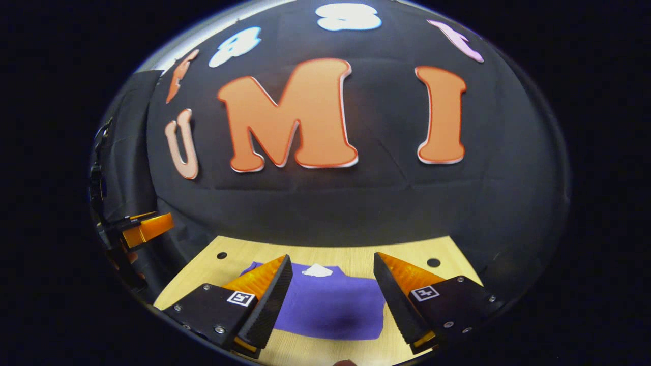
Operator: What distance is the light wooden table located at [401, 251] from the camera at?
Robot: 0.525 m
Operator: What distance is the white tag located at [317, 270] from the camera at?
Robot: 0.473 m
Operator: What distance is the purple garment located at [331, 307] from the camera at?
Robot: 0.319 m
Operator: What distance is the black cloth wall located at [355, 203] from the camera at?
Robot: 0.455 m
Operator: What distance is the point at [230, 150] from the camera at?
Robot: 0.398 m
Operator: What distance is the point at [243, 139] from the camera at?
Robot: 0.371 m
